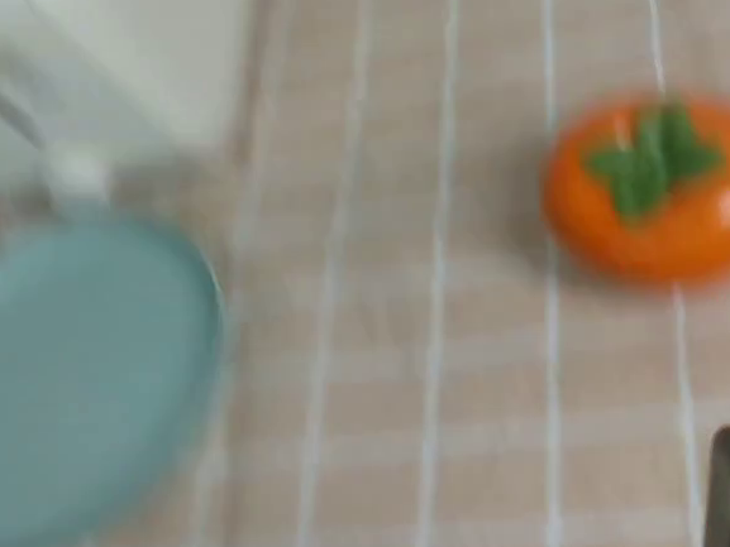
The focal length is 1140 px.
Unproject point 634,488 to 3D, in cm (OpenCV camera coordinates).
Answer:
(9.6, 7.6, 40.6)

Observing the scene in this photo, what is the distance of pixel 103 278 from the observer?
55.1 centimetres

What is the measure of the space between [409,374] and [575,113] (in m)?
0.144

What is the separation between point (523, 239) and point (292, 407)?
0.400 ft

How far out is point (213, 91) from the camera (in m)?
0.544

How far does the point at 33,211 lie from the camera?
613mm

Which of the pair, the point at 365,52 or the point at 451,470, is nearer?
the point at 451,470

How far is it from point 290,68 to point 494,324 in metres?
0.218

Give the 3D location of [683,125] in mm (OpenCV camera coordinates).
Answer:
(116, -54, 411)

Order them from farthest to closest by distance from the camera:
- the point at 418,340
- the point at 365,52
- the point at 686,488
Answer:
1. the point at 365,52
2. the point at 418,340
3. the point at 686,488

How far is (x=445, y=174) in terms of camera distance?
529 millimetres

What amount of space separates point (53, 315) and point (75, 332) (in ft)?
0.064

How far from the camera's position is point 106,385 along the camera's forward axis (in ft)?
1.720

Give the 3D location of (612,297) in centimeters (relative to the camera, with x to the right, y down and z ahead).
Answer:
(9.9, 1.0, 45.2)

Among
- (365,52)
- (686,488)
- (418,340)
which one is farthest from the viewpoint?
(365,52)

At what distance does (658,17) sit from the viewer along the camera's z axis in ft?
1.731

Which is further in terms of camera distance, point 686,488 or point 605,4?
point 605,4

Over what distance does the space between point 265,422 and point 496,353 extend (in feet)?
0.346

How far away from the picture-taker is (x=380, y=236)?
526 millimetres

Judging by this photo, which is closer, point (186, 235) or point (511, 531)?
point (511, 531)

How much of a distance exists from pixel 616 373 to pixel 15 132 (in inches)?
11.14

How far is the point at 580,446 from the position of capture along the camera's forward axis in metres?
0.424

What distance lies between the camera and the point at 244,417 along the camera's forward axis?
50.1 cm
